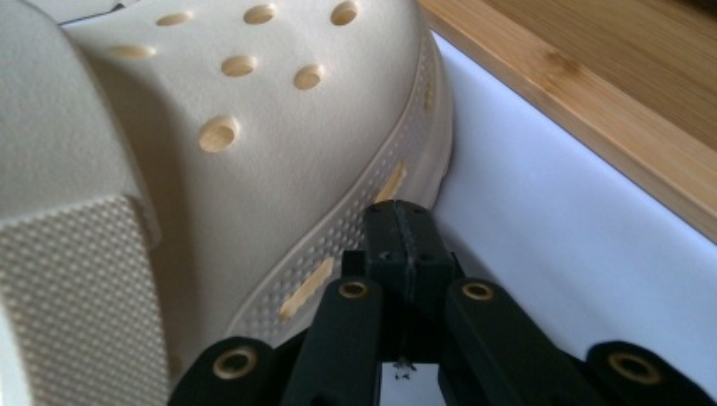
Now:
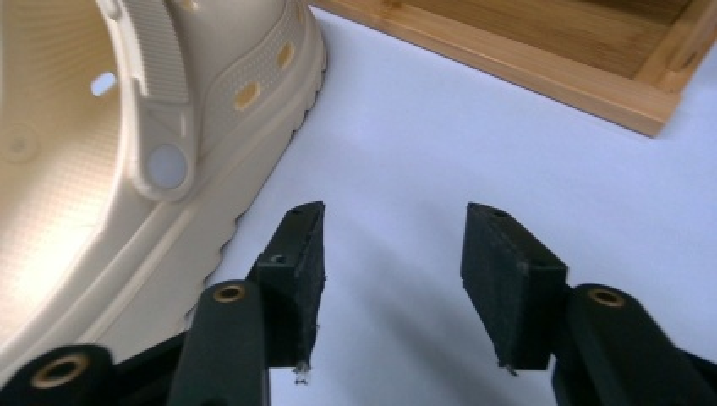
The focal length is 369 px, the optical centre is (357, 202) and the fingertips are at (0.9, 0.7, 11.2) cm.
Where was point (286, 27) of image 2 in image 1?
[406, 134]
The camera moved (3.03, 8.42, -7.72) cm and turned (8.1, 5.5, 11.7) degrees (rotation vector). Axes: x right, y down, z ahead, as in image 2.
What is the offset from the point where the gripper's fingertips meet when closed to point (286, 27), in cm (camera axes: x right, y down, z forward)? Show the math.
Match in image 1: (406, 134)
Lens distortion: small
Corrected for the turn = (406, 134) rotated by (-8.1, -5.5, -11.7) degrees = (361, 182)
Parallax in y = 182 − 27 = 155 px
Pixels from centre = 182 − 202 = -20 px
Depth = (focal length × move down − pixels from centre × move ahead) / parallax = (369 × 8.42 − (-20) × (-7.72)) / 155 = (3106.98 − 154.4) / 155 = 2952.58 / 155 = 19.0 cm
Right of the camera = (x − centre x) × depth / focal length = (286 − 357) × 19.0 / 369 = -3.7 cm
Down from the camera = (y − centre y) × depth / focal length = (27 − 202) × 19.0 / 369 = -9.0 cm
Offset = (right, down, depth) − fingertips = (-3.7, -9.0, 19.0) − (0.9, 0.7, 11.2) = (-4.6, -9.7, 7.8) cm
Is that point where the fingertips would close? no
